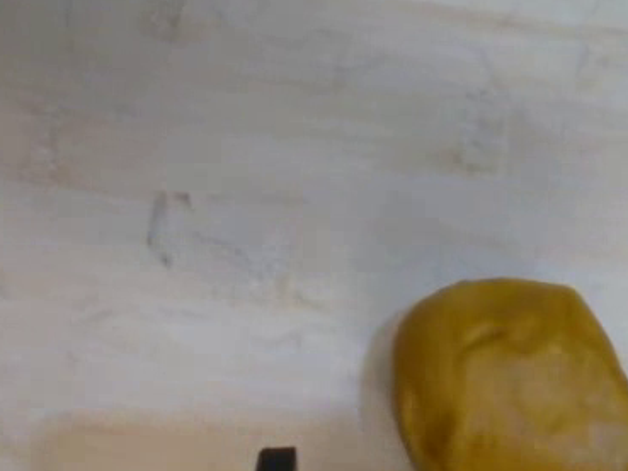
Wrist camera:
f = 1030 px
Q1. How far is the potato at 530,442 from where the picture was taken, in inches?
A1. 9.3

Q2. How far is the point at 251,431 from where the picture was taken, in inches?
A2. 11.3

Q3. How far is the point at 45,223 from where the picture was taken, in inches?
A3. 11.9

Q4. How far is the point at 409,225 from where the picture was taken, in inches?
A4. 11.8

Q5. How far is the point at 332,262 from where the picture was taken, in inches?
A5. 11.7

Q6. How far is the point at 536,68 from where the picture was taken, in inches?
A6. 12.1

